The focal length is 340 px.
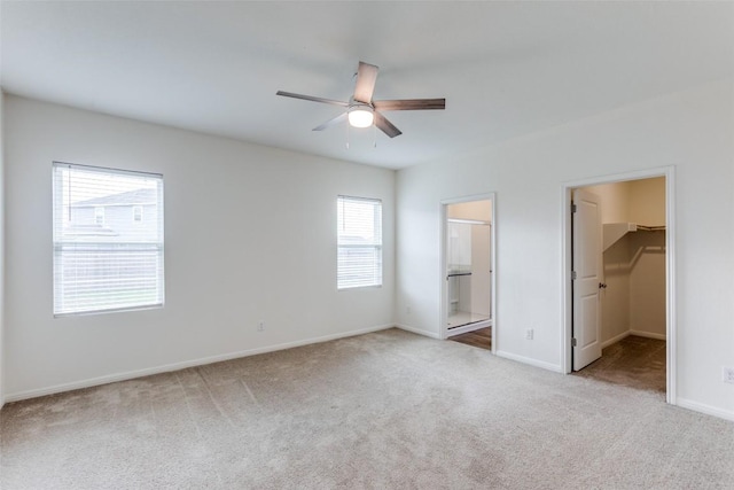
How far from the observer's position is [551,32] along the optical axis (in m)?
2.08

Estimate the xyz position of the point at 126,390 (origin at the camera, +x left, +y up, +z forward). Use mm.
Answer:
(2251, -1364, 3203)

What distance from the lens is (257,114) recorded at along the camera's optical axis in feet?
11.0

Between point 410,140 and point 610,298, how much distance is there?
141 inches

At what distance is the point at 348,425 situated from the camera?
2.59 m

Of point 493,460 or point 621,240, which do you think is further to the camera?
point 621,240

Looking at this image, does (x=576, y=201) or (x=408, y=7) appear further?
(x=576, y=201)

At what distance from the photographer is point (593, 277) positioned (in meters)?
4.00

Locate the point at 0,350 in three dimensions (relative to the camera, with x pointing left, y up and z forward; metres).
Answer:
(3.05, -0.88, 2.84)

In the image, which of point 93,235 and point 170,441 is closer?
point 170,441

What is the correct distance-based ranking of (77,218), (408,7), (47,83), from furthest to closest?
(77,218) > (47,83) > (408,7)

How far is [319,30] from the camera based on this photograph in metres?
2.07

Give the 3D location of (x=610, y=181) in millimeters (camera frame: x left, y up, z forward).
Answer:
(-2359, 611, 3311)

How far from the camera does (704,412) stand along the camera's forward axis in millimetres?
2738

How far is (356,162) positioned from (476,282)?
305 centimetres

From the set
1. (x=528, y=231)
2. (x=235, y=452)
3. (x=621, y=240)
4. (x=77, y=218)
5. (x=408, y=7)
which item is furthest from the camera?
(x=621, y=240)

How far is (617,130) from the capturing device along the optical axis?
322 centimetres

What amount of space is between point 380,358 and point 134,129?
3.66 metres

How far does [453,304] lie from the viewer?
6184 millimetres

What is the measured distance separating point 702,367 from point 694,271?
0.78 meters

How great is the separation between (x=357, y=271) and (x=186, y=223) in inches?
98.0

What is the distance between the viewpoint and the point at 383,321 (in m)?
5.59

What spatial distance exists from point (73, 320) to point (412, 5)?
3.86 m
